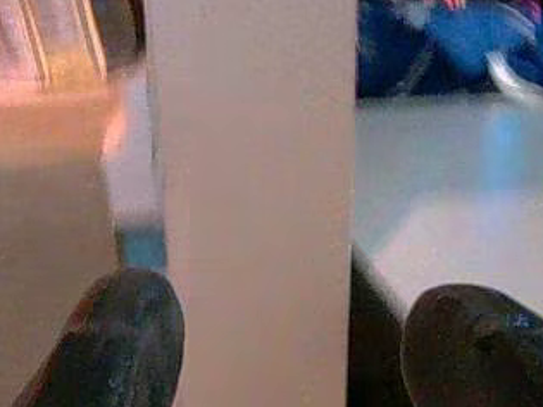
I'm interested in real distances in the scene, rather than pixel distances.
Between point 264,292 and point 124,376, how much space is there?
0.948ft

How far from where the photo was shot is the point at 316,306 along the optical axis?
14.18 inches

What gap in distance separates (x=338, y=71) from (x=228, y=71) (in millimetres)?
50

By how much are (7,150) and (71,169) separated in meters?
0.03

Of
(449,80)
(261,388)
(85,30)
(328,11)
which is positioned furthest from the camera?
(449,80)

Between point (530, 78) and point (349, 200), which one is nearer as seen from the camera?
point (349, 200)

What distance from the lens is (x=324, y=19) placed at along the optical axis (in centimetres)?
31.6

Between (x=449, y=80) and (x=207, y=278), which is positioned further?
(x=449, y=80)

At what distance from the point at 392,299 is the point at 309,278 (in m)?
0.04

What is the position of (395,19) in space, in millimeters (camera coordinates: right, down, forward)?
(174, -258, 1014)

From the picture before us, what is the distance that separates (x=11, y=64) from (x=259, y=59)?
44.5 cm

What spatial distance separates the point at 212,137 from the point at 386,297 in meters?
0.12

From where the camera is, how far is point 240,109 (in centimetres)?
32.4

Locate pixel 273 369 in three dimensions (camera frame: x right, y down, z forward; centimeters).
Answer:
(0.1, 9.1, 37.0)

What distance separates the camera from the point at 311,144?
0.33 m

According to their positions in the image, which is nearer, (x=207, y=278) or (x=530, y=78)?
(x=207, y=278)

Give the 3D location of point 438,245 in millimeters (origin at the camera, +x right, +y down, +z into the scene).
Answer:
(103, 27, 432)

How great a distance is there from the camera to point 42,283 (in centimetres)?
33.9

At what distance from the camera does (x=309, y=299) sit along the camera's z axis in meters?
0.36

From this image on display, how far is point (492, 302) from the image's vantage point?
87 millimetres

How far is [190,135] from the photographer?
327mm

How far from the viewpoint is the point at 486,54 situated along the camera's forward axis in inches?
40.43

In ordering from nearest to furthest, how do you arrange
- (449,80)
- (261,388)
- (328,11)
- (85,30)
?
(328,11) < (261,388) < (85,30) < (449,80)
